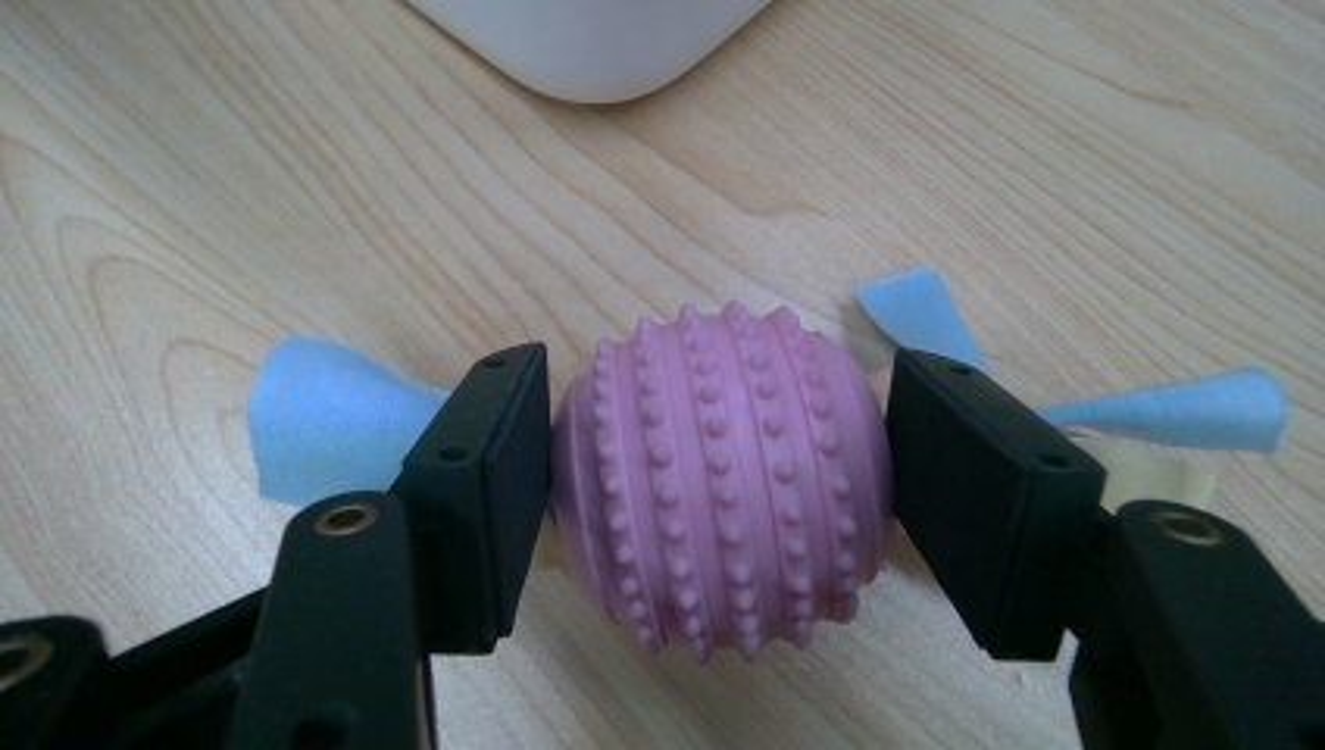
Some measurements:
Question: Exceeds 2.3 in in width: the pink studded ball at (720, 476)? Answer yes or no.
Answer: No.

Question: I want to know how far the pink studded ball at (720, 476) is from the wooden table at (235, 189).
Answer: Approximately 146 mm.

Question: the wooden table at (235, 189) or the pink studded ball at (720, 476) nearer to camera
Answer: The pink studded ball.

